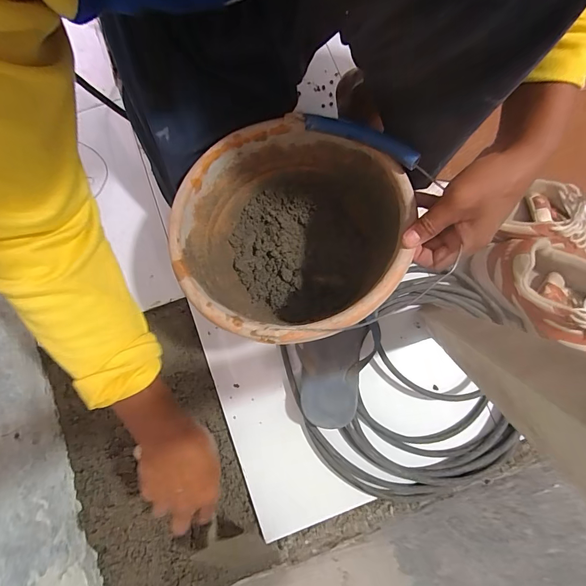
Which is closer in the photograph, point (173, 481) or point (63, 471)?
point (173, 481)

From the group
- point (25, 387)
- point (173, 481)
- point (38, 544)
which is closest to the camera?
point (173, 481)

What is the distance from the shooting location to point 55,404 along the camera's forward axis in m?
0.581

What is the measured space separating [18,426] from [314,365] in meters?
0.421

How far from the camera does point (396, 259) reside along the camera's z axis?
378mm

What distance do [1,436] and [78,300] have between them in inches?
11.89

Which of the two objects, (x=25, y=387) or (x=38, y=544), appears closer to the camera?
(x=38, y=544)

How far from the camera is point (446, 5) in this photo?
212mm

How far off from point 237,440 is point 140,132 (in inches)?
18.46

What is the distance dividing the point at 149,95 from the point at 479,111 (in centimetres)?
36.6

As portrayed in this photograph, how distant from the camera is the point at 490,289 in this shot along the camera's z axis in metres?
0.557

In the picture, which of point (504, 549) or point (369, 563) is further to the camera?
point (369, 563)

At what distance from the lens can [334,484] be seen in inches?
21.75

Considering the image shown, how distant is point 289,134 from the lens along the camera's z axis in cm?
43.8

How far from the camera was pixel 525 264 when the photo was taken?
19.35 inches

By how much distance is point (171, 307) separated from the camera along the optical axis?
600 millimetres

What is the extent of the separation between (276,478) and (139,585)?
0.247 meters

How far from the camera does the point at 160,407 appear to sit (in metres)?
0.370

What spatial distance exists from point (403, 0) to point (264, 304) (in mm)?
412

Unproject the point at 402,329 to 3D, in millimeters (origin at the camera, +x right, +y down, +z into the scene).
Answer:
(183, 62, 596)

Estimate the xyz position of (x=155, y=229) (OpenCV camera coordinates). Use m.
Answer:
(-0.241, -0.110, 0.626)

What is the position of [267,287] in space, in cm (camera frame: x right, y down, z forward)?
(-4.0, -0.8, 56.9)

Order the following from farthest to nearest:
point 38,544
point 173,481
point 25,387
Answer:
point 25,387 > point 38,544 > point 173,481
